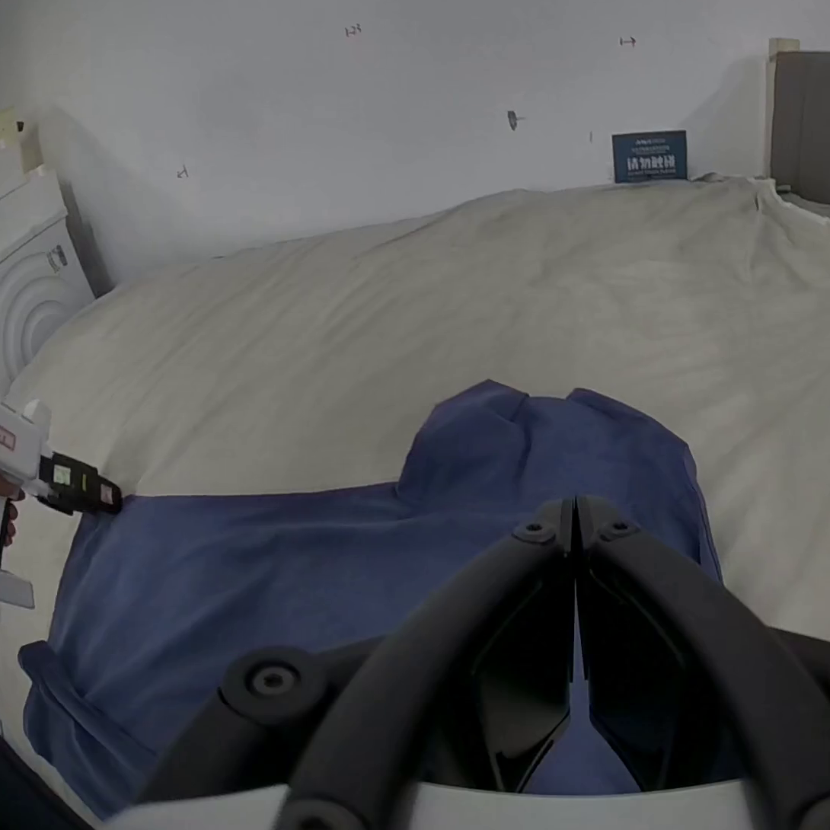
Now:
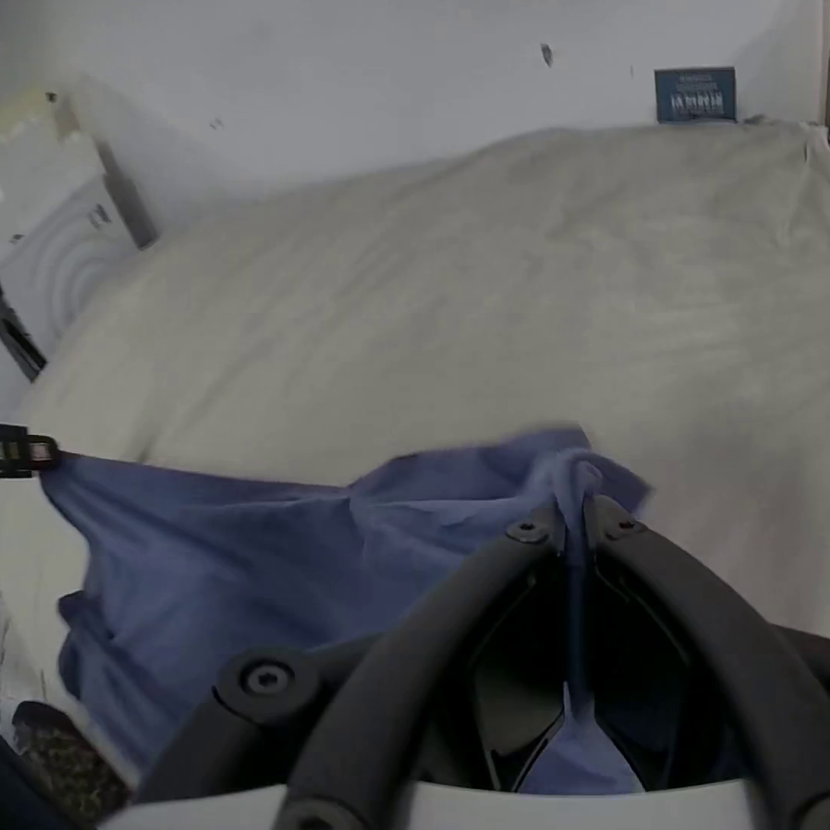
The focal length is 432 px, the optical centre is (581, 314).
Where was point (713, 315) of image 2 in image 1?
[693, 342]
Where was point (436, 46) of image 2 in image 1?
[407, 108]
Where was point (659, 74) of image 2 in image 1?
[617, 138]
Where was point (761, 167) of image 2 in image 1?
[717, 218]
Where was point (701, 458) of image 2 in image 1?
[703, 460]
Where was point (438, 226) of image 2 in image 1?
[416, 277]
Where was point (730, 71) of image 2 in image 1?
[682, 134]
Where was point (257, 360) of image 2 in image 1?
[237, 402]
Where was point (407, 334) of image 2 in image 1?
[398, 374]
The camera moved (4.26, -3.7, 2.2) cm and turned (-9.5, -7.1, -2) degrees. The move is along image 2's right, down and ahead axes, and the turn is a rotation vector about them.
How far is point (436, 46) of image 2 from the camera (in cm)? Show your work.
Match in image 1: (407, 108)
Lens distortion: too large to triangulate
Depth ≈ 79.9 cm
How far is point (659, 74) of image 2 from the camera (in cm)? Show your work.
Match in image 1: (617, 138)
Lens distortion: too large to triangulate
Depth ≈ 83.5 cm
